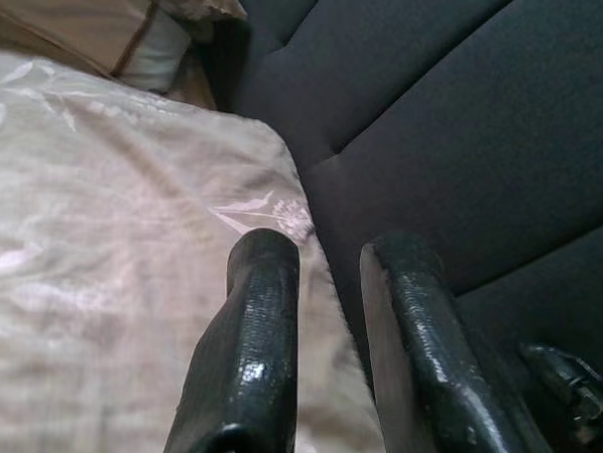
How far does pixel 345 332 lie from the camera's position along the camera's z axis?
0.428 metres

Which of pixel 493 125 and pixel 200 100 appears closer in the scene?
pixel 493 125

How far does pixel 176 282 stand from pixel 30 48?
432mm

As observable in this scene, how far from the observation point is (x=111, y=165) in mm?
369

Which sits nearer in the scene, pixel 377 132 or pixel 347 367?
pixel 347 367

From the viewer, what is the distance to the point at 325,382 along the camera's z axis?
14.37 inches

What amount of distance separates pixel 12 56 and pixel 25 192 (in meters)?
0.172

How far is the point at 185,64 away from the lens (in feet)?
2.495

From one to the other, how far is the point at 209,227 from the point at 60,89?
202mm

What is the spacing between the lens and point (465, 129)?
1.459ft

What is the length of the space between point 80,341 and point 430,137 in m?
0.410

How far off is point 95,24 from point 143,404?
56.5cm

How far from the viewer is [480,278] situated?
42.3 centimetres

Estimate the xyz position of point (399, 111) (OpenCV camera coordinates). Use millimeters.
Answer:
(125, -146, 507)

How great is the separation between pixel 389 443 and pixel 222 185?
0.395 metres

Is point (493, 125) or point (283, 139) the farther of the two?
point (283, 139)

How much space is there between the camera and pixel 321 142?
1.933ft

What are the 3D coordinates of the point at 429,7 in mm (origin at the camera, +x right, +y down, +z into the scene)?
(158, -269, 486)

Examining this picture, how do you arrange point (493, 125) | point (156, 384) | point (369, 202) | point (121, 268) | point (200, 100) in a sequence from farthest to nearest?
1. point (200, 100)
2. point (369, 202)
3. point (493, 125)
4. point (121, 268)
5. point (156, 384)

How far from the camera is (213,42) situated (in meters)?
0.798

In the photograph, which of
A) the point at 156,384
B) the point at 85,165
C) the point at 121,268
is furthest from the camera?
the point at 85,165

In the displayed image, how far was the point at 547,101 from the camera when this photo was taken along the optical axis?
39.4 cm

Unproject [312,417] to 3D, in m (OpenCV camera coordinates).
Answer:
(0.010, 0.163, 0.334)
